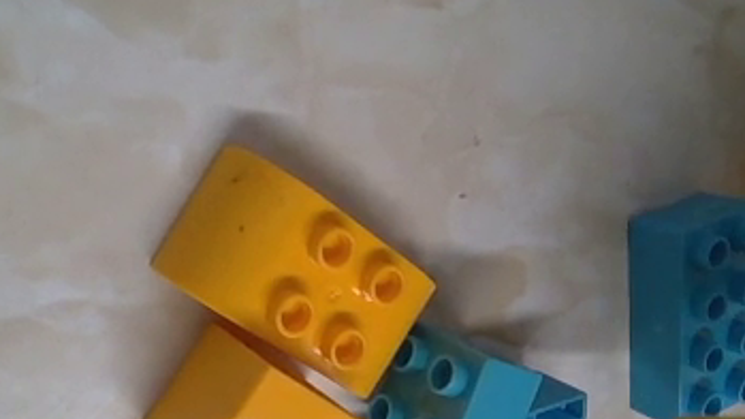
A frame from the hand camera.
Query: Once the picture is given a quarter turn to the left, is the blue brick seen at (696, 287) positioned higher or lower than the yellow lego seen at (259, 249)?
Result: higher
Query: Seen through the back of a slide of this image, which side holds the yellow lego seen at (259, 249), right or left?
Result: right
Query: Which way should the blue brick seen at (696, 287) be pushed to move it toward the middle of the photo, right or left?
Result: left
